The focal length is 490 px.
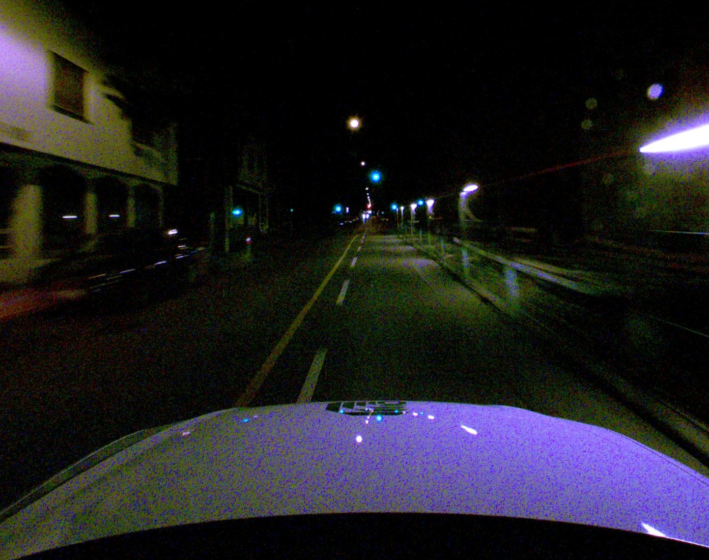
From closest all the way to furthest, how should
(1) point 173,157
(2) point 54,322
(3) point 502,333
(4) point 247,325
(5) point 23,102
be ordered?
1. (3) point 502,333
2. (4) point 247,325
3. (2) point 54,322
4. (5) point 23,102
5. (1) point 173,157

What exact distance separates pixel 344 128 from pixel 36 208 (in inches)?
1381

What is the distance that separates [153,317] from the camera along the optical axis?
27.1 feet

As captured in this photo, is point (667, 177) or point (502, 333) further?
point (667, 177)

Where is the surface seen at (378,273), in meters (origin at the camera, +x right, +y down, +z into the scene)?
(0.64, -0.20, 13.04)

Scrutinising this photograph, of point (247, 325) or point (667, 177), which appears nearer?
point (247, 325)

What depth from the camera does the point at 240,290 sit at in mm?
10884

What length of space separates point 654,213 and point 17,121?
22.7 metres

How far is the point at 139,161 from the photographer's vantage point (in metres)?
16.3

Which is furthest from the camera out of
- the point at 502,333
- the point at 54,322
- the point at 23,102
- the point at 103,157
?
the point at 103,157

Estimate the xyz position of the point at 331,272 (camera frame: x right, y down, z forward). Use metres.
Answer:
(-0.64, -0.22, 13.43)

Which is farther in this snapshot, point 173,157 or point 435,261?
point 173,157

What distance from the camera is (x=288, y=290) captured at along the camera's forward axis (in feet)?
34.7

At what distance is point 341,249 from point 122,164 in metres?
10.2

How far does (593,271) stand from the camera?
28.5 ft

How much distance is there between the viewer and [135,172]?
16.1 meters

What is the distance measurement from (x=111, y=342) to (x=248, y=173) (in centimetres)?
2694

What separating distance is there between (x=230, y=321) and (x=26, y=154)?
8163 millimetres

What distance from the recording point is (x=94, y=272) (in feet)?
27.7

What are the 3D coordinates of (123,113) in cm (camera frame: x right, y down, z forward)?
(-676, -479, 1396)

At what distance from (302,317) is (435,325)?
81.5 inches

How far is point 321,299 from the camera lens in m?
9.27

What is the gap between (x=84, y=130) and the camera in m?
13.2
